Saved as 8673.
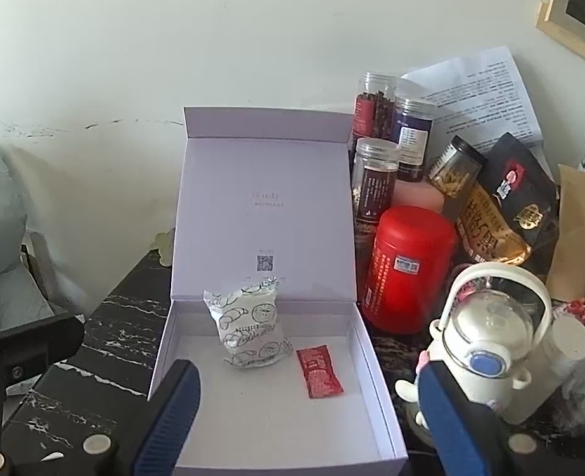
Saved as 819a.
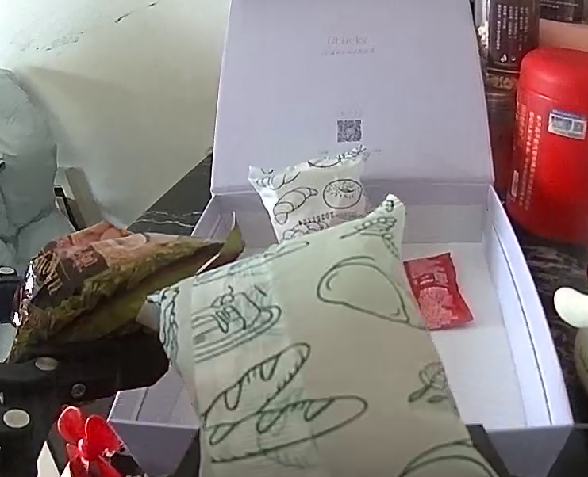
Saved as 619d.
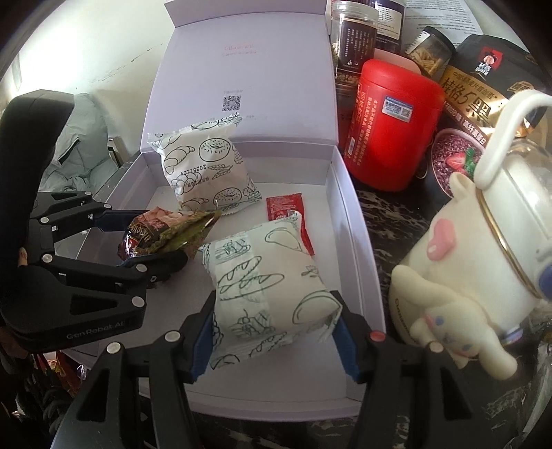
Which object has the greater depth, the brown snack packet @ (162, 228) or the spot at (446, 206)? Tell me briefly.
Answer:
Farther: the brown snack packet @ (162, 228)
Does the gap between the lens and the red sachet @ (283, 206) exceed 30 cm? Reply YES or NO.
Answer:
NO
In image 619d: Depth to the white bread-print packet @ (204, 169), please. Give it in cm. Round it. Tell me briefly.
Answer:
Depth: 16 cm.
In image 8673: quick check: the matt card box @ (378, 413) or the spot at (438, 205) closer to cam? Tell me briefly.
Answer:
The matt card box @ (378, 413) is in front.
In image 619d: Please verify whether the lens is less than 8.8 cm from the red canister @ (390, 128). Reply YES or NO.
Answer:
NO
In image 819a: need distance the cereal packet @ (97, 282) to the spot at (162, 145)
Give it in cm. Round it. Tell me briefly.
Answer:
approx 71 cm
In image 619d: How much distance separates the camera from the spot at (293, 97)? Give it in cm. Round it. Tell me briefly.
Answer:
It's about 19 cm away.
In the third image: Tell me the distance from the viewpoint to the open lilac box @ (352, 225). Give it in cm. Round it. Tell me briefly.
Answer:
Around 15 cm.
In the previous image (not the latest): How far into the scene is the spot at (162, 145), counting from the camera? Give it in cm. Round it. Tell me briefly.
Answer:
Depth: 81 cm.
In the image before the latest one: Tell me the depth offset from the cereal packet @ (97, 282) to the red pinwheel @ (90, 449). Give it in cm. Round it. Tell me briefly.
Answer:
It's 10 cm deeper.
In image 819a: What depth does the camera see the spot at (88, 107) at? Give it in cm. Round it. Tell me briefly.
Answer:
The camera is 82 cm from the spot at (88, 107).
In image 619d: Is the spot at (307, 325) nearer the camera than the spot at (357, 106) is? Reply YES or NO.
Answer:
YES
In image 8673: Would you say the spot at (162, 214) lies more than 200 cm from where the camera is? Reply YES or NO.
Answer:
NO
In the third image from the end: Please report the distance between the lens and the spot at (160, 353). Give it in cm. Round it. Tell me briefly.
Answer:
Looks like 37 cm.
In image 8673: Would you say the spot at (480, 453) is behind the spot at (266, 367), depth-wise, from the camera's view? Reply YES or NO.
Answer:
NO
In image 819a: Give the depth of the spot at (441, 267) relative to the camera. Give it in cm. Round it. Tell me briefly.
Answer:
Depth: 36 cm.
